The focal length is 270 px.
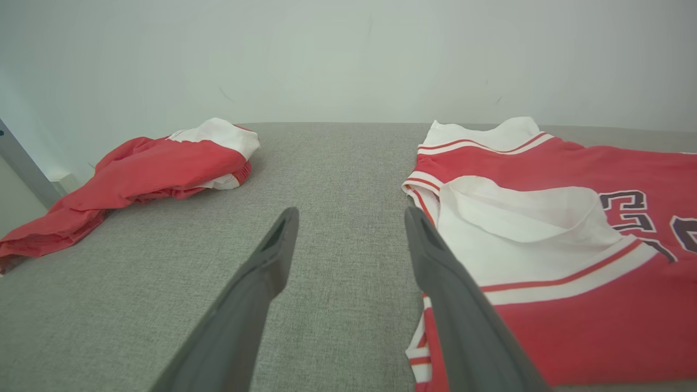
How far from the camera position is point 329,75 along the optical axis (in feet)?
1.779

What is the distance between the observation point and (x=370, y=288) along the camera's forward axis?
18.6 centimetres

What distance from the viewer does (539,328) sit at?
0.148 metres

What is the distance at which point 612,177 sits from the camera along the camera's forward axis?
0.240m

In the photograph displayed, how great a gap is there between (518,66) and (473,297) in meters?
0.604

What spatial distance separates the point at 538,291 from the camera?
0.162 meters

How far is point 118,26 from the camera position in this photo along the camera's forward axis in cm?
51.8

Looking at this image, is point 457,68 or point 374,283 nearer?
point 374,283

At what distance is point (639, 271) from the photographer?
14.7 centimetres

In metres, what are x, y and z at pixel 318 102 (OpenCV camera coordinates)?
(-0.065, -0.231, 0.576)

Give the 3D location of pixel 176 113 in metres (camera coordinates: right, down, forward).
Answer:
(-0.410, -0.227, 0.618)

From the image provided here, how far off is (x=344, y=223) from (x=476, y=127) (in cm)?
29.5

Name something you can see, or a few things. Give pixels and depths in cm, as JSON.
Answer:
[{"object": "jersey", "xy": [571, 305], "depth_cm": 15.3}]

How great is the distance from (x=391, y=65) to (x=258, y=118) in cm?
31.6

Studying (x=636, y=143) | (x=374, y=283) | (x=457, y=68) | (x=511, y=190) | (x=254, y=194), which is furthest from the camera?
(x=457, y=68)

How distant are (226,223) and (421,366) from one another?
197mm

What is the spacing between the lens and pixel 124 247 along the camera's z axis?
23.2cm

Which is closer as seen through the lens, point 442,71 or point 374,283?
point 374,283
